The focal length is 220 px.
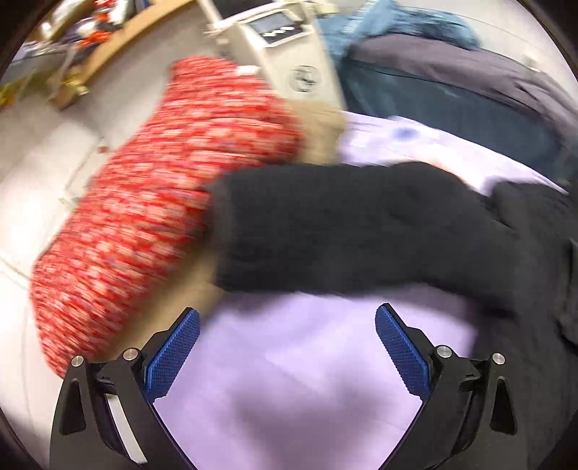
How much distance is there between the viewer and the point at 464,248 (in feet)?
0.465

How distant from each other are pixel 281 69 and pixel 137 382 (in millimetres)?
1025

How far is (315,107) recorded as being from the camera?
0.859ft

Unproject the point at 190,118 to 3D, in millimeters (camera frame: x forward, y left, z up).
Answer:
(192, 102, 131)

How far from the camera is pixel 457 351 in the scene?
0.154 metres

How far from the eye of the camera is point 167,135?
0.644 ft

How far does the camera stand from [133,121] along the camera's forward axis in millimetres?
1009

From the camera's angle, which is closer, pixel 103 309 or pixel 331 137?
pixel 103 309

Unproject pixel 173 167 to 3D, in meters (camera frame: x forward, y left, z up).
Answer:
(0.185, 0.110, 0.072)

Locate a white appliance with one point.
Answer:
[289,47]

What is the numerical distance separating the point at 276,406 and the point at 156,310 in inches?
6.90

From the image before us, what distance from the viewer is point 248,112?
0.189m

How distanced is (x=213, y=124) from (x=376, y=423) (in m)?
0.334

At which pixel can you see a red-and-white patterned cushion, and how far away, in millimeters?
[151, 209], 180 millimeters

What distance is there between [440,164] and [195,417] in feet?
1.621

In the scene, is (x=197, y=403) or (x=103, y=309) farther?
(x=197, y=403)

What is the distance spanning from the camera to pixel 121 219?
0.179 metres

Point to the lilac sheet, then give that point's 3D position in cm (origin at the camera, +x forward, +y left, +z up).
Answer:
(289,379), at (20.5, -0.1, -14.5)

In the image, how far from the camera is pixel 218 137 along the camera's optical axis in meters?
0.187
